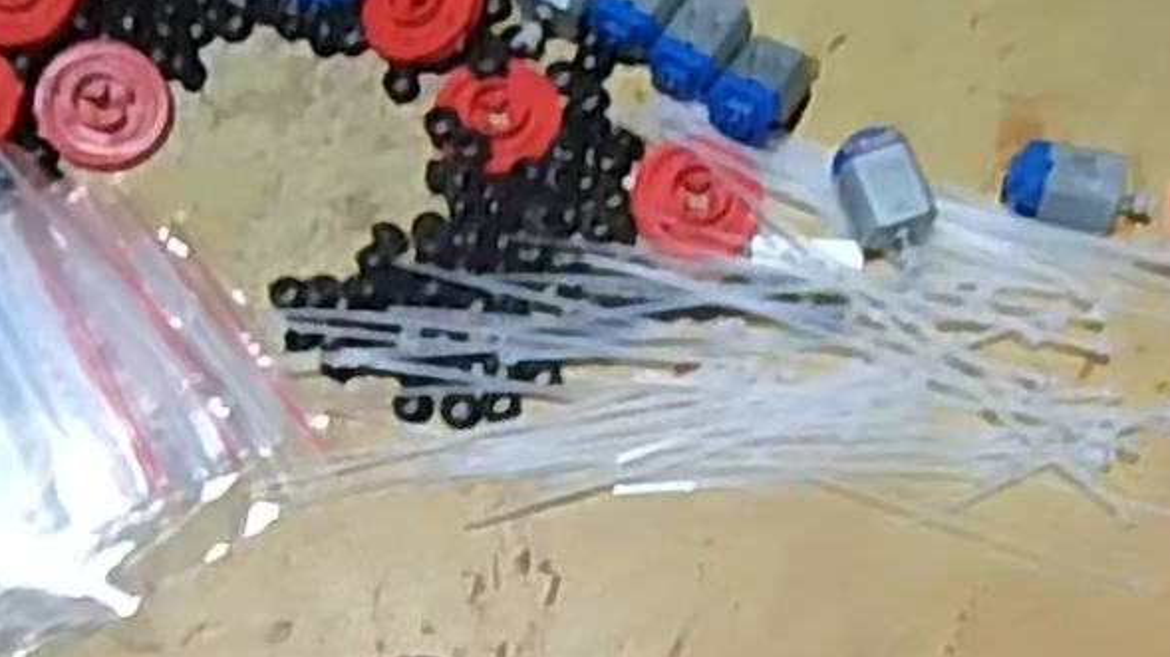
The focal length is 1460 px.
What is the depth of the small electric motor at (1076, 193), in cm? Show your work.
Edges: (1001, 179), (1137, 206)
Physical size ≈ 3.5 cm
Size in pixels = √((1137 - 1001)² + (206 - 179)²) = 139 px
Distance from the camera = focal length · physical size / size in pixels = 1460 · 3.5 / 139 = 36.8 cm
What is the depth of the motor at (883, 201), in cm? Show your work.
Edges: (859, 131), (904, 251)
Physical size ≈ 3.2 cm
Size in pixels = √((904 - 859)² + (251 - 131)²) = 128 px
Distance from the camera = focal length · physical size / size in pixels = 1460 · 3.2 / 128 = 36.5 cm
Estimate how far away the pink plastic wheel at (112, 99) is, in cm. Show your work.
Edges: (33, 107), (175, 107)
Physical size ≈ 3.7 cm
Size in pixels = 175 - 33 = 142 px
Distance from the camera = focal length · physical size / size in pixels = 1460 · 3.7 / 142 = 38.0 cm
